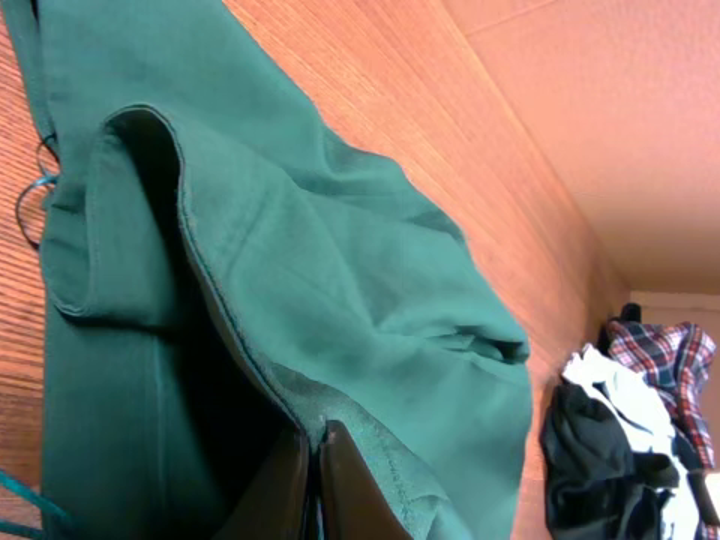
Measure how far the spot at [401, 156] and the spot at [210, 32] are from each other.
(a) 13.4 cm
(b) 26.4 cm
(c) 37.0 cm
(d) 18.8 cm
(d)
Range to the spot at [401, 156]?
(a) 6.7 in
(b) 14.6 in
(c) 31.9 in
(b)
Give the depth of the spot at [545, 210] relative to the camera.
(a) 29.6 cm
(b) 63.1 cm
(b)
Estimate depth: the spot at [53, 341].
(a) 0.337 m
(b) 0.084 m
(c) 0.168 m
(c)
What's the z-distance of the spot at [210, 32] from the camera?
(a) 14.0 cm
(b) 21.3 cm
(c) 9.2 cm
(b)
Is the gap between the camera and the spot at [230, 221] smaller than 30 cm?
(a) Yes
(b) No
(a)
